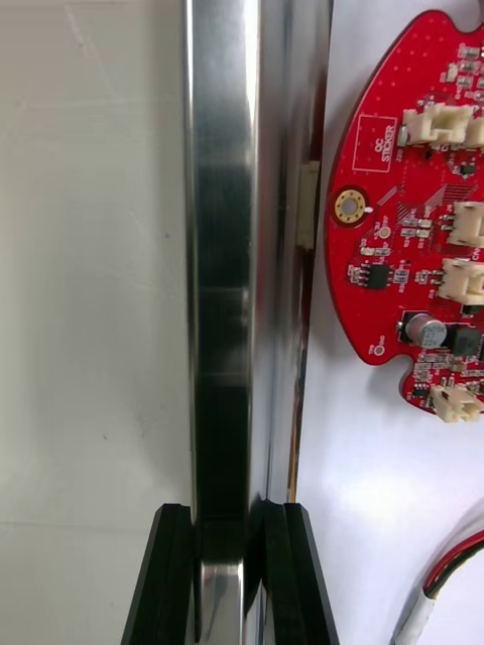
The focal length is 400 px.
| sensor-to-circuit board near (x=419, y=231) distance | 0.076 meters |
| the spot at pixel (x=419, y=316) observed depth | 0.081 meters |
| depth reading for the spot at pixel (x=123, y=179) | 0.088 meters |
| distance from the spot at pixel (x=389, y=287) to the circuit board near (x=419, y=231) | 0.012 meters |
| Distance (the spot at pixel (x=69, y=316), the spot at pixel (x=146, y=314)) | 0.019 meters |
